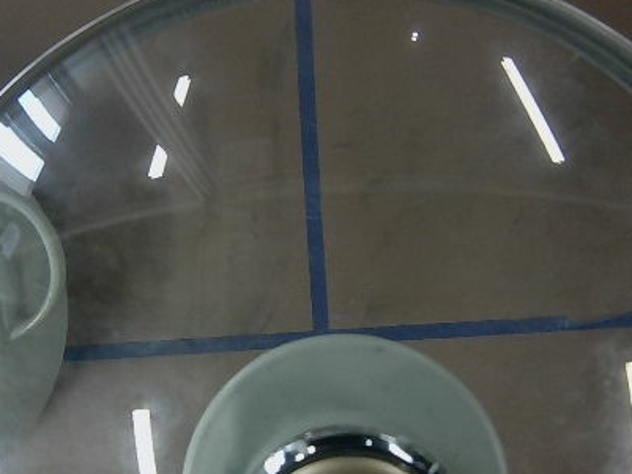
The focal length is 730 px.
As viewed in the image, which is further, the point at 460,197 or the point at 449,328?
the point at 449,328

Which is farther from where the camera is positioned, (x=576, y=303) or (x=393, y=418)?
(x=576, y=303)

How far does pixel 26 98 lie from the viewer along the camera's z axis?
0.646 feet

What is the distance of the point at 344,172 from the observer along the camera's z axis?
41.7 cm

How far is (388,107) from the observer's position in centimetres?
38.7

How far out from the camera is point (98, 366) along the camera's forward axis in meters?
0.399

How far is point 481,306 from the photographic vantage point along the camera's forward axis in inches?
18.72

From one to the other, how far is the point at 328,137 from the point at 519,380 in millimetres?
194

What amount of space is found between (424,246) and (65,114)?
0.931 ft

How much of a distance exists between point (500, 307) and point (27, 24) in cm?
33.9

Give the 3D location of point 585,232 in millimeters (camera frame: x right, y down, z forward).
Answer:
(155, -3, 425)

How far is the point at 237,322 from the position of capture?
413mm

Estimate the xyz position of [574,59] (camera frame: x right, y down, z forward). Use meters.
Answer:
(0.069, -0.047, 0.198)

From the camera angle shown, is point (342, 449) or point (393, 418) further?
point (393, 418)

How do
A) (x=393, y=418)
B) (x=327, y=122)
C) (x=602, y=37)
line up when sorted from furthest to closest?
(x=327, y=122) > (x=602, y=37) > (x=393, y=418)

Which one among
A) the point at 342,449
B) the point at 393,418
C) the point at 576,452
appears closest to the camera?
the point at 342,449

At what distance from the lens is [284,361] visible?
16.3cm

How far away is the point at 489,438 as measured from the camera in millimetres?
163

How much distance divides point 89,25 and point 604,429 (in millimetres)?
366

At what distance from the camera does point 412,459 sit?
138 millimetres

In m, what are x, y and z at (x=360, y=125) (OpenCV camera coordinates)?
(0.024, -0.061, 0.400)

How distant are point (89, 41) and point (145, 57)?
17mm
